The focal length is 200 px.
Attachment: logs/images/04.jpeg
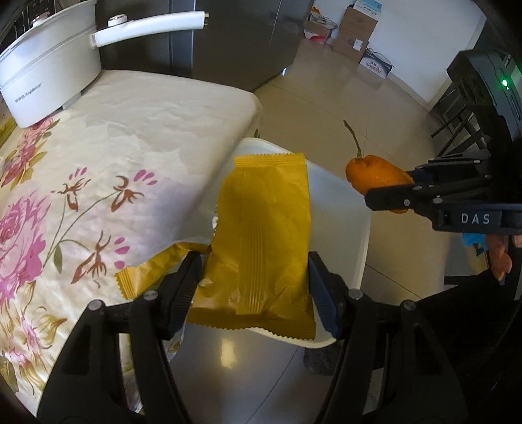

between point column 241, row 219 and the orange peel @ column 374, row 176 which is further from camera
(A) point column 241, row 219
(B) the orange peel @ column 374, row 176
(B) the orange peel @ column 374, row 176
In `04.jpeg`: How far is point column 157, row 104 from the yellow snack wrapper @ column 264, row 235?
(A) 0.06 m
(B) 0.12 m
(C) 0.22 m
(C) 0.22 m
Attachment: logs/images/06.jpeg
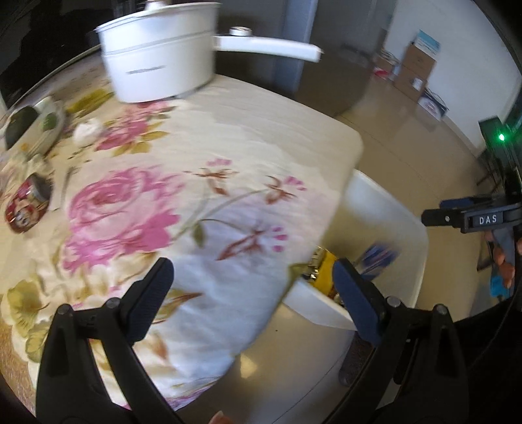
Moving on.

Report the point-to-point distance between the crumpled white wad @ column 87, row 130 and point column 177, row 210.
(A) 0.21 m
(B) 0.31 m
(A) 0.21 m
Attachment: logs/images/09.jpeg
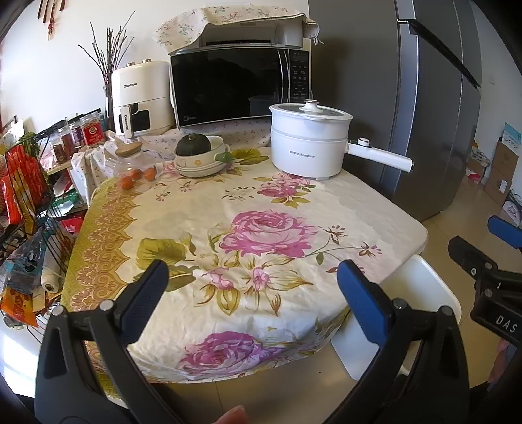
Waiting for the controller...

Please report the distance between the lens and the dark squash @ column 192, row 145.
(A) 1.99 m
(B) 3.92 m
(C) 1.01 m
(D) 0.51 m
(D) 0.51 m
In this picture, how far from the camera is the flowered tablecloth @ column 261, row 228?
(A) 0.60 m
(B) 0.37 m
(B) 0.37 m
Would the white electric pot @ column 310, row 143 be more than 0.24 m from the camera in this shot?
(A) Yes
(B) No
(A) Yes
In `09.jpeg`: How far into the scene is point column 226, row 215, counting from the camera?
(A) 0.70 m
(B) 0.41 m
(B) 0.41 m
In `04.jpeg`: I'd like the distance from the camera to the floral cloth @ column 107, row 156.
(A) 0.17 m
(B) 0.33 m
(A) 0.17 m
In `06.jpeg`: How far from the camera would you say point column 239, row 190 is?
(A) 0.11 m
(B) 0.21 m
(B) 0.21 m
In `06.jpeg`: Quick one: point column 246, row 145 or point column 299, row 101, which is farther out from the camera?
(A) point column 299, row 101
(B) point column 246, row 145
(A) point column 299, row 101
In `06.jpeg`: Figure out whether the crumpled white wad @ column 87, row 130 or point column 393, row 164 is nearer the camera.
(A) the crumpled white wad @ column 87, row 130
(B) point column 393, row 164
(A) the crumpled white wad @ column 87, row 130
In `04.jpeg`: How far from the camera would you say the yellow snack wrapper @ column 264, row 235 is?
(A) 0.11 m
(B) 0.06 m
(A) 0.11 m
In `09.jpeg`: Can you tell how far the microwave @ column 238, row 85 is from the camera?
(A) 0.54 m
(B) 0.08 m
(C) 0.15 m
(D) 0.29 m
(A) 0.54 m
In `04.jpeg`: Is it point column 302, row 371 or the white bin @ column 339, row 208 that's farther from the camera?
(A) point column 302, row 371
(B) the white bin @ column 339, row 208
(A) point column 302, row 371
